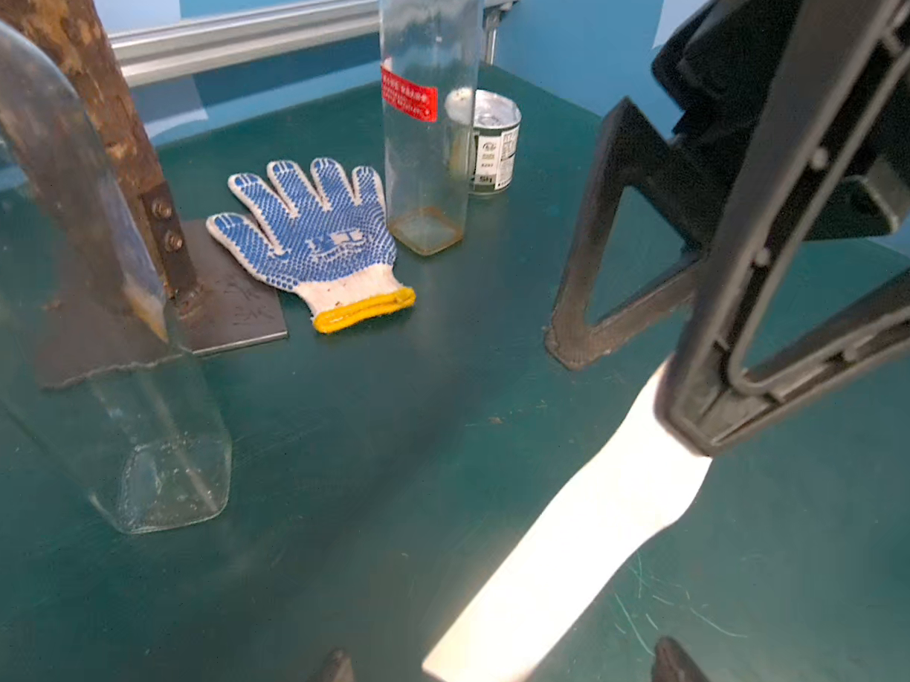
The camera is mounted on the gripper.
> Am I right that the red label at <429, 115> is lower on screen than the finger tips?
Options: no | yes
no
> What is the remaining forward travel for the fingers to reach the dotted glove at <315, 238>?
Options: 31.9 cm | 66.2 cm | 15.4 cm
31.9 cm
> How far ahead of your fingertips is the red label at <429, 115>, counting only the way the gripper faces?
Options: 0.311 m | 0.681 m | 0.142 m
0.311 m
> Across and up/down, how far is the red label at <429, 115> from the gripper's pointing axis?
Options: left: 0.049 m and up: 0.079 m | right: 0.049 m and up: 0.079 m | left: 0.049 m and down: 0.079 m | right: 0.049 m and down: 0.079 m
left: 0.049 m and up: 0.079 m
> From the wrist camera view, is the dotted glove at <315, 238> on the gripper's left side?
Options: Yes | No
Yes
